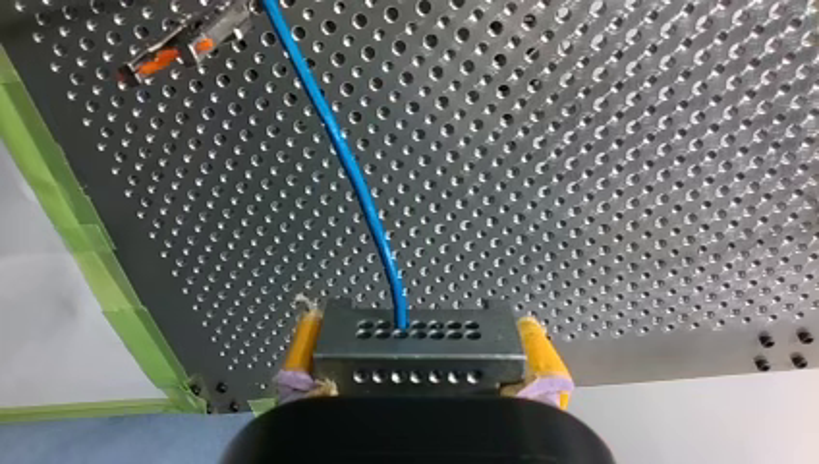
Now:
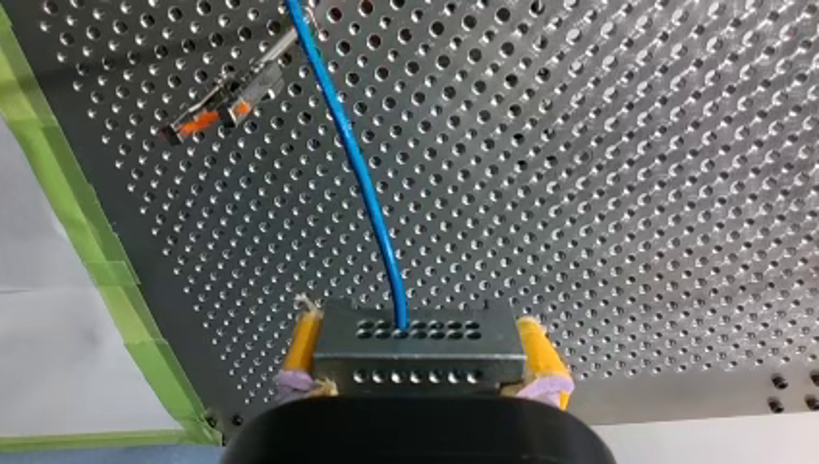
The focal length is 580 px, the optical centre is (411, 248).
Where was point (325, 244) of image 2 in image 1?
[305, 205]
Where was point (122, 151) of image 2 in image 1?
[90, 108]
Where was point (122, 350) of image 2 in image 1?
[100, 318]
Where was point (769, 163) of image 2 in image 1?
[761, 114]
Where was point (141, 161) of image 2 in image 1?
[111, 118]
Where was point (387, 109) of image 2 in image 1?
[366, 59]
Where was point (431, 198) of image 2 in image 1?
[414, 155]
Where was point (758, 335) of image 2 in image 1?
[746, 293]
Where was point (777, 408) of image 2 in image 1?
[763, 367]
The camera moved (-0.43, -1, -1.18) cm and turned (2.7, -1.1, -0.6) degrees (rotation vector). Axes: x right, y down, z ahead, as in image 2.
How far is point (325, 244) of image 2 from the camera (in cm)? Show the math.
In image 1: (305, 205)
Lens distortion: small
With the camera's turn undone = (305, 205) rotated by (-2.7, 1.1, 0.6) degrees = (317, 231)
Shift in y = 231 − 244 = -13 px
Pixels from centre = 231 − 248 = -17 px
Depth = (focal length × move down − pixels from centre × move ahead) ÷ shift = (580 × (-1) − (-17) × (-1.18)) ÷ (-13) = (-580 − 20.06) ÷ (-13) = -600.06 ÷ (-13) = 46.2 cm
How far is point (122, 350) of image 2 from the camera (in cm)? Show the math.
In image 1: (100, 318)
Lens distortion: small
With the camera's turn undone = (100, 318) rotated by (-2.7, 1.1, 0.6) degrees = (111, 342)
Shift in x = 111 − 122 = -11 px
Pixels from centre = 111 − 411 = -300 px
Depth = (focal length × move right − pixels from centre × move ahead) ÷ shift = (580 × (-0.43) − (-300) × (-1.18)) ÷ (-11) = (-249.4 − 354) ÷ (-11) = -603.4 ÷ (-11) = 54.9 cm
